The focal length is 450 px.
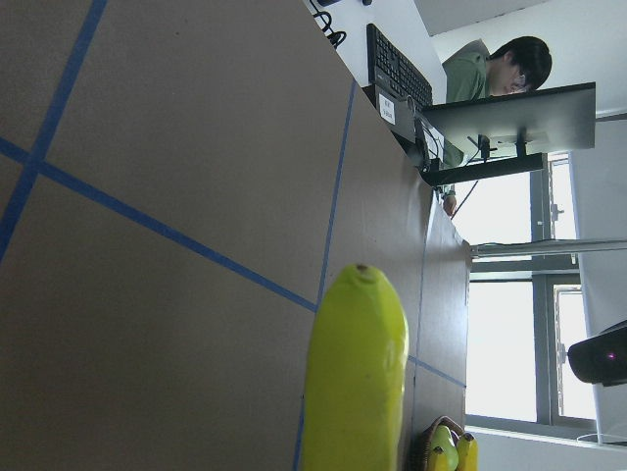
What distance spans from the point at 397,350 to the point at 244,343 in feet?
1.209

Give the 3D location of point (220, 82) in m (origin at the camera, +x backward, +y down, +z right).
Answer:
(-0.486, -0.165, -0.099)

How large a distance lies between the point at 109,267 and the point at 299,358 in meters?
0.291

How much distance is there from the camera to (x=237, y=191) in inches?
19.60

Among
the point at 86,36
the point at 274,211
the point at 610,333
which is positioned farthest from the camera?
the point at 274,211

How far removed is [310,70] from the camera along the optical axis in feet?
2.114

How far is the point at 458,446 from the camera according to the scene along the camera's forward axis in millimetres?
873

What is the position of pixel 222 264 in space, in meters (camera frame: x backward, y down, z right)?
(-0.471, 0.028, -0.094)

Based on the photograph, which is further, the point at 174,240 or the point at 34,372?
the point at 174,240

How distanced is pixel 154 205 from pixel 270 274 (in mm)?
178

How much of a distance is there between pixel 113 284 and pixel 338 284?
27.4 cm

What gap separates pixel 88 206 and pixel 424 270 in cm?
78.6

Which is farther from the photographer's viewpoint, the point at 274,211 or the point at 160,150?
the point at 274,211

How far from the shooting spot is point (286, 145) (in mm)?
583

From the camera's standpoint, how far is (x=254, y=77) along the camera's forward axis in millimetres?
536

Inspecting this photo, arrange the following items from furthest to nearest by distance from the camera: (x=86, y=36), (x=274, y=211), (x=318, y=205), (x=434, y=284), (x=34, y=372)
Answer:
1. (x=434, y=284)
2. (x=318, y=205)
3. (x=274, y=211)
4. (x=86, y=36)
5. (x=34, y=372)

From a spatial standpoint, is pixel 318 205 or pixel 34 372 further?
pixel 318 205

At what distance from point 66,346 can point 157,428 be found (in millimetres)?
113

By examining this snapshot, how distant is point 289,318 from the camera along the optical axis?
22.23 inches

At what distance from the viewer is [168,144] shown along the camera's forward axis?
421mm

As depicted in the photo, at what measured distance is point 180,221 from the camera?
42.6cm

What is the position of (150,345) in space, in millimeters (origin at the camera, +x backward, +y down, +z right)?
(-389, 93, -139)

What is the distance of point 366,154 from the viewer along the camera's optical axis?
2.593 ft
